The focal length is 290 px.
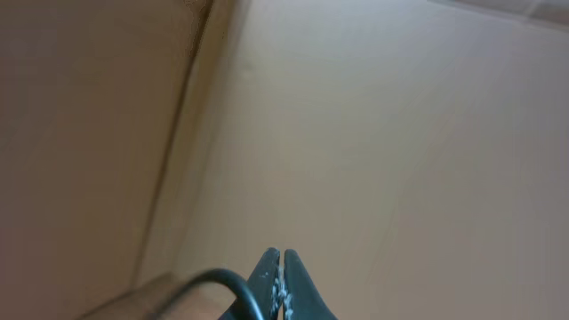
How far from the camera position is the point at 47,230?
0.439 metres

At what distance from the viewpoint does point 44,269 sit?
45.5cm

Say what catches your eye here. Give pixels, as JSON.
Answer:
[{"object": "black cable", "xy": [222, 280]}]

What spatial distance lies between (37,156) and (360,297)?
579 mm

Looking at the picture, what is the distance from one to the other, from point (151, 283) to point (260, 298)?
0.743 metres

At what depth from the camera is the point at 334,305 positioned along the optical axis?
0.572 metres

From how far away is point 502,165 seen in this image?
448 mm

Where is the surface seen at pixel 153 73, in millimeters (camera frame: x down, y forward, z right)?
(-155, 506, -232)

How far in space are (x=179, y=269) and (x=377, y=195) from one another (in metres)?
0.524

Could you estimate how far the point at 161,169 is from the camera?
59.2 centimetres

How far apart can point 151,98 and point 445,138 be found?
516 millimetres

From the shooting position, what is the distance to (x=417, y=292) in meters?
0.508

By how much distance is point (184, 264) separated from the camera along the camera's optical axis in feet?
2.354

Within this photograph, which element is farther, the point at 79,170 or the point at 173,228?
the point at 173,228

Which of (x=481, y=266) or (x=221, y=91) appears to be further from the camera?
(x=221, y=91)

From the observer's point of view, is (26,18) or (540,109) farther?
(540,109)

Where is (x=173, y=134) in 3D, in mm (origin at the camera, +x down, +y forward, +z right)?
(-53, 587, -227)

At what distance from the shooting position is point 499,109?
1.466 ft
